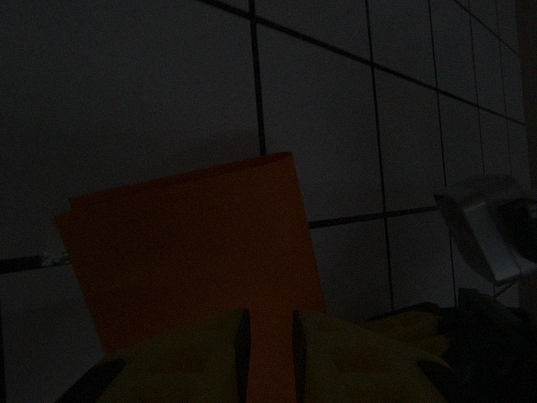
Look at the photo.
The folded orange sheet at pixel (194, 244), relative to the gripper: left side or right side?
Left
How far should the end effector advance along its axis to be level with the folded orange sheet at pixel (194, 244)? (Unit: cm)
3.7 centimetres
